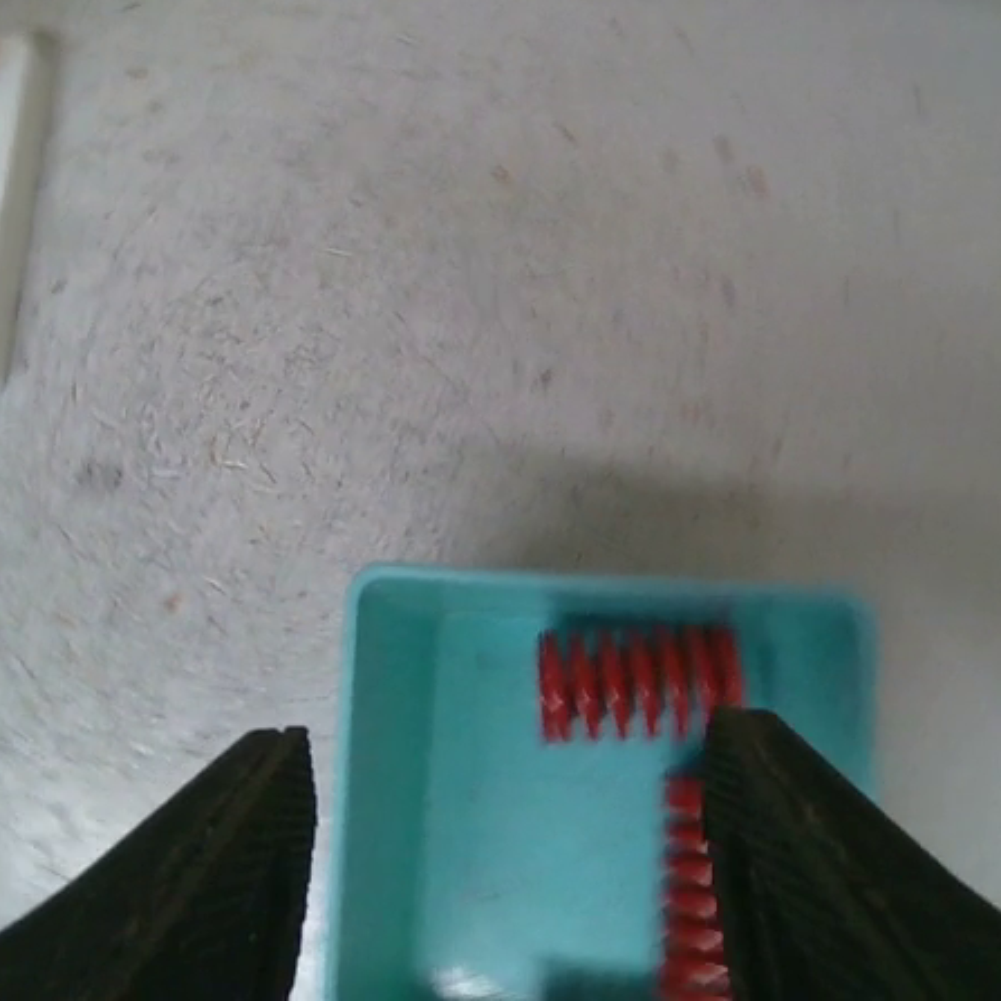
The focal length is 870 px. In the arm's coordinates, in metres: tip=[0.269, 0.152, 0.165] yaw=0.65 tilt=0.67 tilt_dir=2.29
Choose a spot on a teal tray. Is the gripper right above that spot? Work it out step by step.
Teal tray: at (498, 854)
Spot straight below the gripper: (530, 688)
Offset right in the image ≈ -0.010 m
Offset up in the image ≈ -0.044 m
Image right, in the arm's axes = (cos(yaw), sin(yaw)) = (cos(0.65), sin(0.65)) = (0.796, 0.605)
Image up, in the arm's axes = (-sin(yaw), cos(yaw)) = (-0.605, 0.796)
Move = offset right × image right + offset up × image up = -0.010 × (0.796, 0.605) + (-0.044) × (-0.605, 0.796) = (0.019, -0.041) m
Goal = tip + move = (0.269, 0.152) + (0.019, -0.041) = (0.288, 0.111) m
Distance to move = √(0.019² + (-0.041)²) = 0.045 m
Lined up (within 0.02 m)? 0.045 ≥ 0.02, so no
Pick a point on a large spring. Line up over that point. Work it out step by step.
Large spring: at (681, 675)
Spot straight below the gripper: (530, 688)
Offset right in the image ≈ 0.037 m
Offset up in the image ≈ 0.004 m
Image right, in the arm's axes = (cos(yaw), sin(yaw)) = (cos(0.65), sin(0.65)) = (0.796, 0.605)
Image up, in the arm's axes = (-sin(yaw), cos(yaw)) = (-0.605, 0.796)
Move = offset right × image right + offset up × image up = 0.037 × (0.796, 0.605) + 0.004 × (-0.605, 0.796) = (0.027, 0.026) m
Goal = tip + move = (0.269, 0.152) + (0.027, 0.026) = (0.296, 0.178) m
Distance to move = √(0.027² + 0.026²) = 0.037 m
Lined up before moving (within 0.02 m)? 0.037 ≥ 0.02, so no
